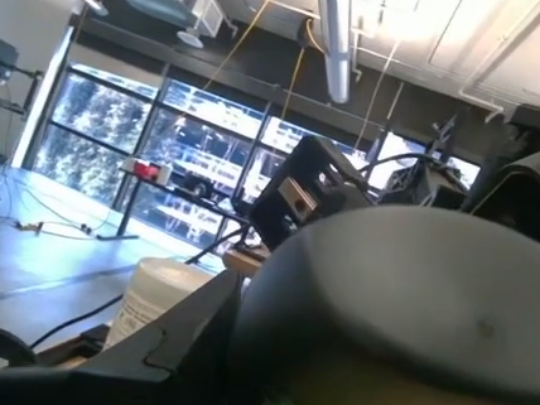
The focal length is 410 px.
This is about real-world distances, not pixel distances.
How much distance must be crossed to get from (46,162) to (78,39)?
154.7 centimetres

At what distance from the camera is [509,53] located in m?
3.297

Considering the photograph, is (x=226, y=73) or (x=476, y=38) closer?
(x=476, y=38)

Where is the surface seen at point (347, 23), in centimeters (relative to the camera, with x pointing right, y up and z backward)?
(62.8, 143.9, -328.2)

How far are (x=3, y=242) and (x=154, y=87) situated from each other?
8.141 feet

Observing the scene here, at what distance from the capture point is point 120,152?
4963mm

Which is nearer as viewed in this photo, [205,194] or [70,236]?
[70,236]

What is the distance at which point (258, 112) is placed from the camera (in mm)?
4730

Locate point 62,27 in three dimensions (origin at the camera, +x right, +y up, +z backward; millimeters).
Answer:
(-2428, 2055, -4964)

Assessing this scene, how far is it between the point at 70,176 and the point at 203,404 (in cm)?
553.4

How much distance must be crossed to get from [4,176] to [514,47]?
208.16 inches

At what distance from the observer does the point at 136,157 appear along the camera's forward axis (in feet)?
16.069

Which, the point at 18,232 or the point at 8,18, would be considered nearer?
the point at 18,232

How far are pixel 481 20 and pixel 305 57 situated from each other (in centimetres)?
197.6

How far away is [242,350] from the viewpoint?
73 mm

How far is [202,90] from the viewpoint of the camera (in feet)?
15.931

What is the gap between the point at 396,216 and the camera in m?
0.068

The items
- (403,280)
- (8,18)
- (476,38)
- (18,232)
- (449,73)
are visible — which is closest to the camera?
(403,280)

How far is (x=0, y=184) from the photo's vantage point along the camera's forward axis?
452.5 cm

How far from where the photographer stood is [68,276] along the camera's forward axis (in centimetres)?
312.1

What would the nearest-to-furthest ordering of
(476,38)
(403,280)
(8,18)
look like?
1. (403,280)
2. (476,38)
3. (8,18)

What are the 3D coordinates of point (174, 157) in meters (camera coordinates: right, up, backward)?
(-1.102, 0.525, -4.854)

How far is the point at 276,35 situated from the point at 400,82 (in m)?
1.508
